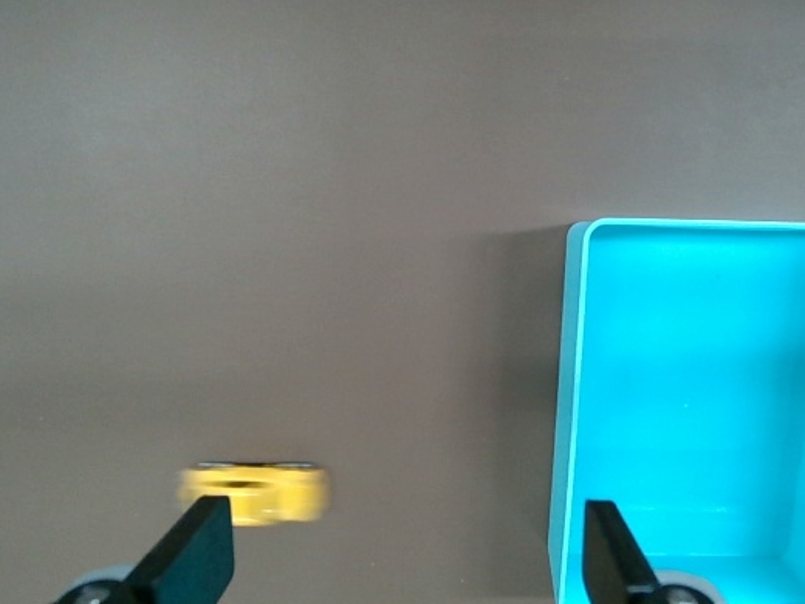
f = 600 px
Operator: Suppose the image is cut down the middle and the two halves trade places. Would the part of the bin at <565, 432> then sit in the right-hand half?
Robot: no
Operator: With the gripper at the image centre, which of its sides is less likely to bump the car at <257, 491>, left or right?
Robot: right
